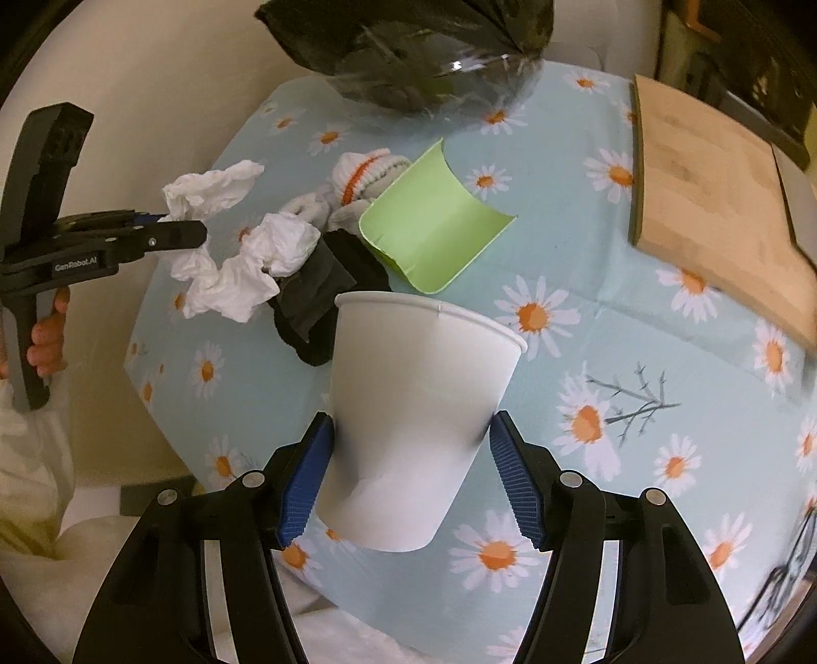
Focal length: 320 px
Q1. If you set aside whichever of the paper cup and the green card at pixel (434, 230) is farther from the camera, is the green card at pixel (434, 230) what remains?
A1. no

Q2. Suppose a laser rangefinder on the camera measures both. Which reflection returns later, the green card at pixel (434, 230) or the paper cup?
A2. the green card

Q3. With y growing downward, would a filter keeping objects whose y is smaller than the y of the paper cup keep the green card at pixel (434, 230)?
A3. yes

